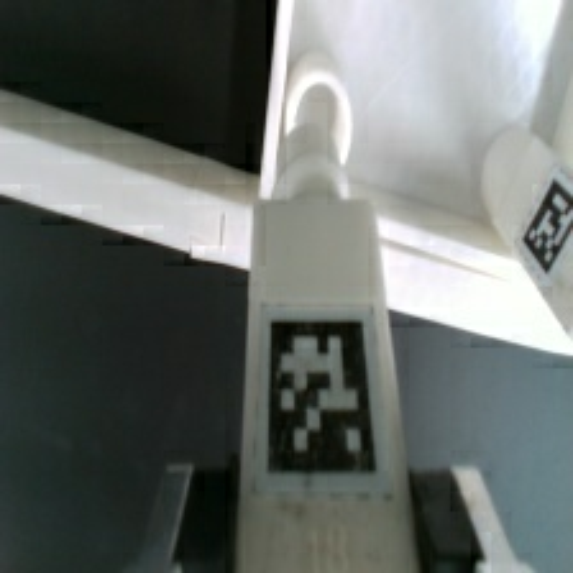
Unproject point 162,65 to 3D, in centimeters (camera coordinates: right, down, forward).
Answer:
(-6.8, -6.4, 21.3)

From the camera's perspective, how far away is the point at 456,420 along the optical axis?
0.910ft

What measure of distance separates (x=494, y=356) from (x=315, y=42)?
16.4 cm

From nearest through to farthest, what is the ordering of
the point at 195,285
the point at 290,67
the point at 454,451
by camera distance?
the point at 290,67 < the point at 195,285 < the point at 454,451

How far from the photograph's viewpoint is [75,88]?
215 mm

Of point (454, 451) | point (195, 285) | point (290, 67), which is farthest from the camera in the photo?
point (454, 451)

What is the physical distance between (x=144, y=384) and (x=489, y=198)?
8.62 inches

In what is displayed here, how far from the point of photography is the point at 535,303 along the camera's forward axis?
0.224m

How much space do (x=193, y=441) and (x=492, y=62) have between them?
0.224 m

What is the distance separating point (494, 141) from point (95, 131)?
0.216 meters

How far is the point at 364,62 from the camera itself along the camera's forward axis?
0.215m

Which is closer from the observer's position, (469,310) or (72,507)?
(469,310)

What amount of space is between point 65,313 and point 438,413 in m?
0.244

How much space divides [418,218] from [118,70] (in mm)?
166

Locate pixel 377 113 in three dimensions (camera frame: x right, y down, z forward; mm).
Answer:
(47, -52, 222)

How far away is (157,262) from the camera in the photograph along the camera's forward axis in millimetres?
242

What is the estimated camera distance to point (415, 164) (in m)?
0.229

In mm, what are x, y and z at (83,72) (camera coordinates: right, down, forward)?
(-109, -62, 213)

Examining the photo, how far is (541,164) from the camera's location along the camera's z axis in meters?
0.196

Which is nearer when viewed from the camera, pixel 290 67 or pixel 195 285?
pixel 290 67

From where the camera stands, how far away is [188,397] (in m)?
0.268

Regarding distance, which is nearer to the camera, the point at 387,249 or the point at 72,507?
the point at 387,249

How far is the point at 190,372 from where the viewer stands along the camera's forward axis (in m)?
0.263
